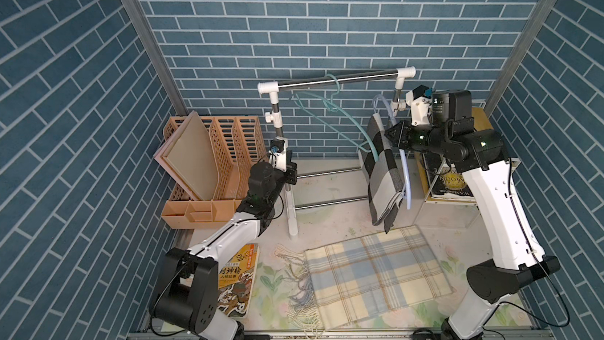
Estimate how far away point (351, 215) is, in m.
1.044
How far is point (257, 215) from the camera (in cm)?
63.3
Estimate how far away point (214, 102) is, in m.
1.040
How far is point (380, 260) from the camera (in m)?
0.913
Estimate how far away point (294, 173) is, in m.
0.749
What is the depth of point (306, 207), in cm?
103.8
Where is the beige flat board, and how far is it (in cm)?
(194, 161), 96.9 cm
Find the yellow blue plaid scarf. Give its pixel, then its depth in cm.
(364, 277), 87.9 cm
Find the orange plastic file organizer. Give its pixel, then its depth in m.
(229, 154), 1.130 m
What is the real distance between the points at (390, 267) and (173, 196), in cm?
83.1
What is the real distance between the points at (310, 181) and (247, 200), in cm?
48.9
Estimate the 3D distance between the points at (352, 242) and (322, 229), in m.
0.122
